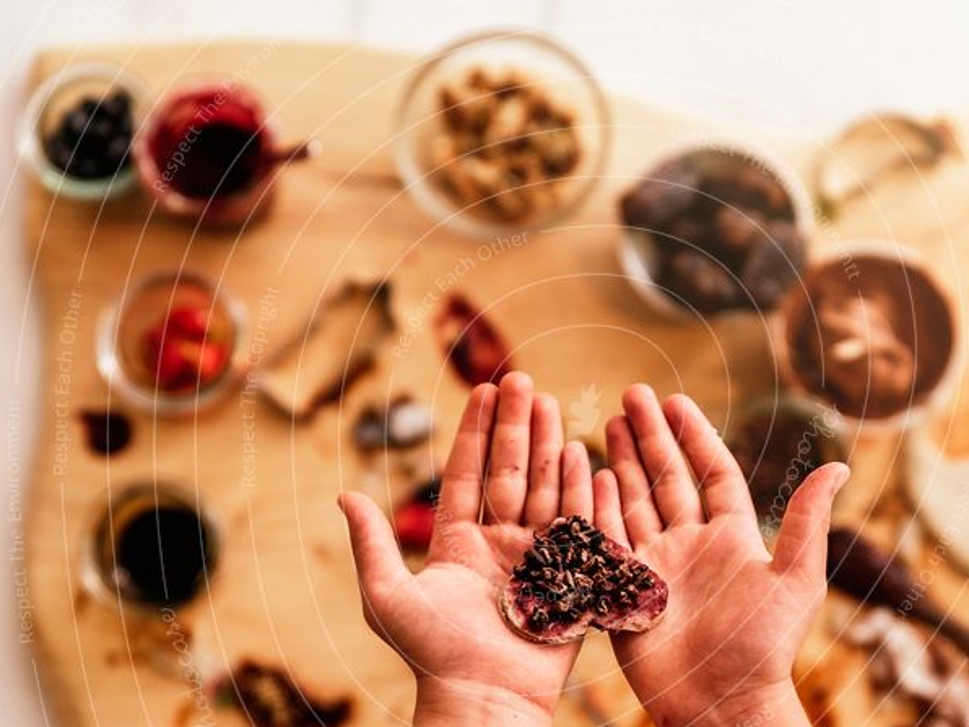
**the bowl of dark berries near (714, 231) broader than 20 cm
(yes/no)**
No.

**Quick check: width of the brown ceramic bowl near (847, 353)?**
10.0 cm.

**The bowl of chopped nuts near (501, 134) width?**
12.0 cm.

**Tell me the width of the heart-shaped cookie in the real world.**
7.9 cm.

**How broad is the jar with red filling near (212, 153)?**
9.4 cm.

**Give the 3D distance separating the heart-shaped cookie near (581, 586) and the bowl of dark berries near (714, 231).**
21.9 cm.

